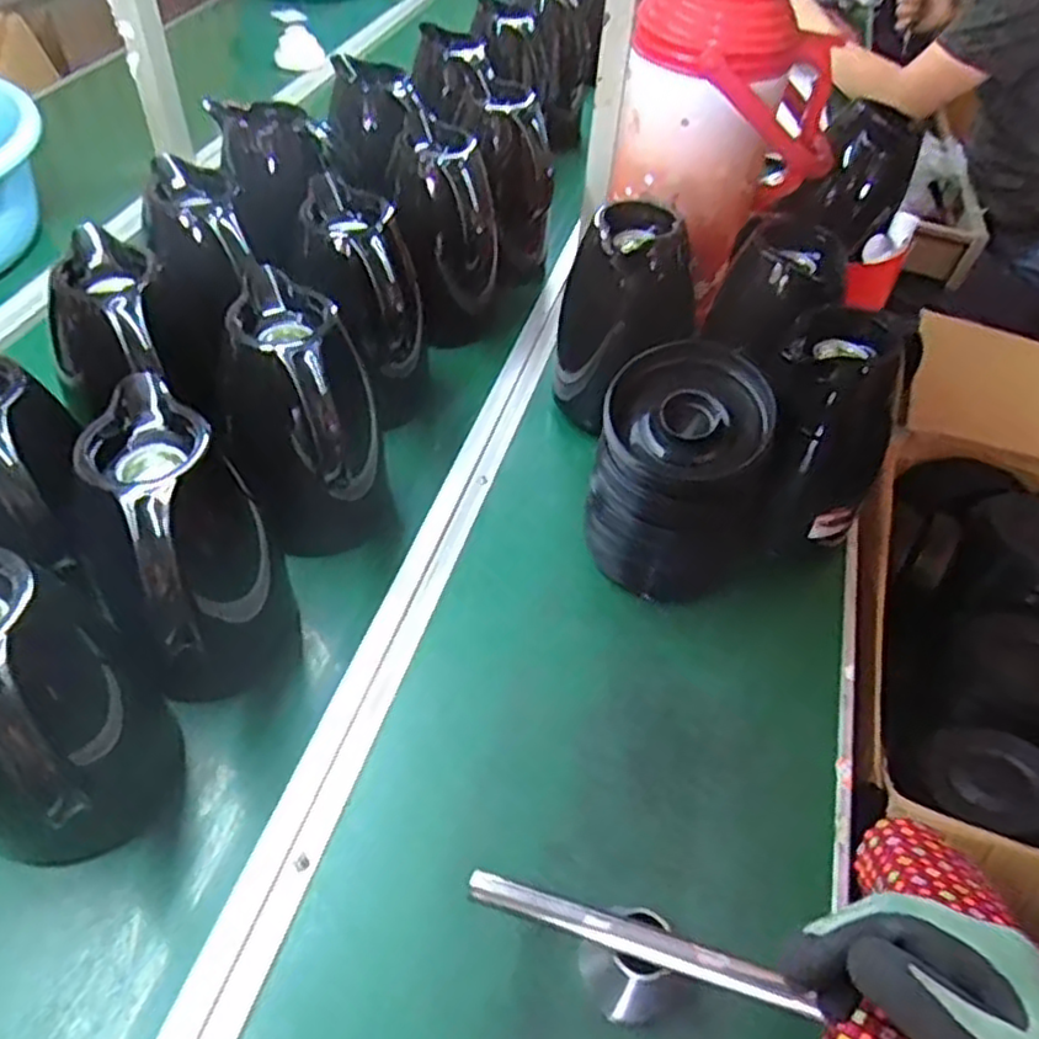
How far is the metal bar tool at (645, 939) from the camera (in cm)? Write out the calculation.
Opposite edges: (469, 882), (817, 1005)
True size across the line of sight: about 20.4 cm
Apparent size = sqrt((817 - 469)^2 + (1005 - 882)^2) = 369 px
Focal length: about 820 px
Depth = focal length * true size / apparent size = 820 * 20.4 / 369 = 45.3 cm
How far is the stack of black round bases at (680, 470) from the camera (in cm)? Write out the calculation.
Opposite edges: (704, 339), (655, 602)
True size across the line of sight: about 21.2 cm
Apparent size = sqrt((704 - 655)^2 + (602 - 339)^2) = 268 px
Depth = focal length * true size / apparent size = 820 * 21.2 / 268 = 64.9 cm
